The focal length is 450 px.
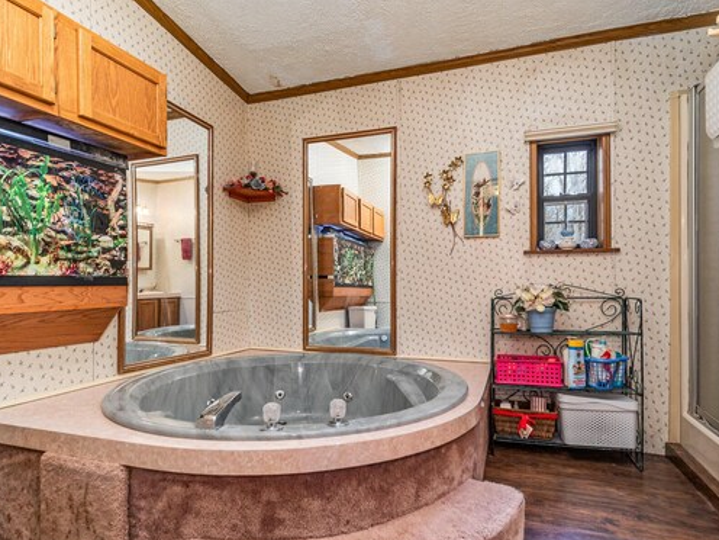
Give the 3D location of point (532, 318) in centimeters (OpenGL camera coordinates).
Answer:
(103, -29, -265)

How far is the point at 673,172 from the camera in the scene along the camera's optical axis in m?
2.66

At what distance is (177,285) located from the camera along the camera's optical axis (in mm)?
2815

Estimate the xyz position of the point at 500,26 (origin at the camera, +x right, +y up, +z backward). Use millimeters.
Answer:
(853, 1464, -2752)

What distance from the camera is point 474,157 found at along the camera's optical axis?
9.92 ft

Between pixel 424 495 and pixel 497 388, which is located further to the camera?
pixel 497 388

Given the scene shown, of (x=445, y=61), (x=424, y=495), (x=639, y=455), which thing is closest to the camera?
(x=424, y=495)

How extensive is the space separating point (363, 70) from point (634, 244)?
84.1 inches

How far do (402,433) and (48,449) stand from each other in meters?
1.24

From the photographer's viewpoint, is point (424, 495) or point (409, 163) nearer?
point (424, 495)

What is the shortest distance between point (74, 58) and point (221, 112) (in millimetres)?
1479

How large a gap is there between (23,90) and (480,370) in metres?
2.54

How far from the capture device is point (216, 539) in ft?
4.49

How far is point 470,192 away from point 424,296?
0.77 metres

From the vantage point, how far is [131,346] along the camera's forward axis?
246 cm

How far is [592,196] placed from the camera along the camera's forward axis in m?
2.86

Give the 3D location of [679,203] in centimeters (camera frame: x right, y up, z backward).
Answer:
(188, 39, -266)

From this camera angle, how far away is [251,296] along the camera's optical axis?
11.7ft

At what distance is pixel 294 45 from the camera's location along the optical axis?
2947 mm

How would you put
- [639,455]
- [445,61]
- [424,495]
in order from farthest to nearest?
1. [445,61]
2. [639,455]
3. [424,495]

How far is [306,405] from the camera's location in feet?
9.54

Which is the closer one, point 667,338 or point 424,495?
point 424,495

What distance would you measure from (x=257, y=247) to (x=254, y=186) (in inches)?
21.2
